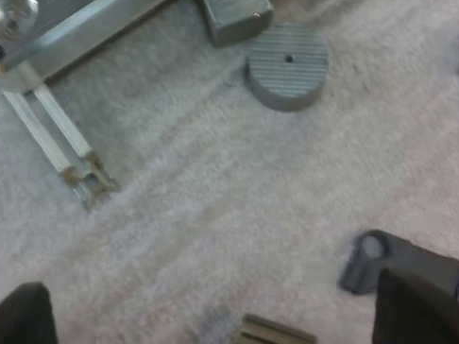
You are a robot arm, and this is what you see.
The round disc is approximately 5.1 cm in width.
The round disc sits 35.7 cm from the camera.
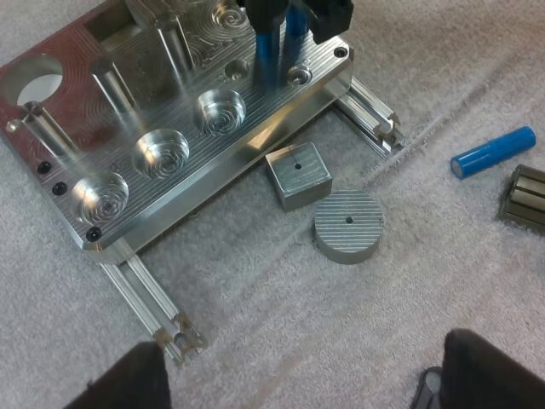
The square block is approximately 4.2 cm in width.
The square block sits 39.0 cm from the camera.
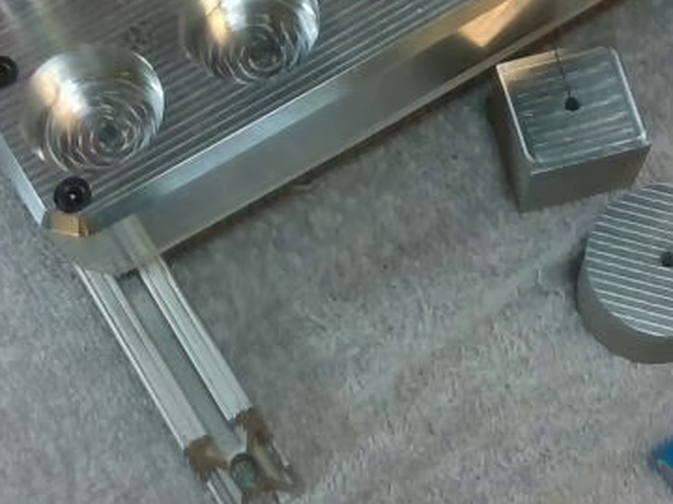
The square metal block is approximately 4.5 cm in width.
The round metal disc sits 34.3 cm from the camera.
